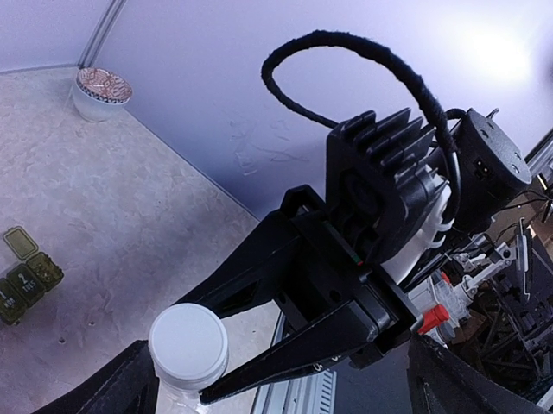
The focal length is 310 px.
Does the round white cap at 188,341 come after or before the image centre in a left-to-right scan?
(A) before
(B) after
(A)
If a curtain were drawn across the photo starting from the left edge, would the round white cap at 188,341 be hidden before the centre is?
(A) yes
(B) no
(A)
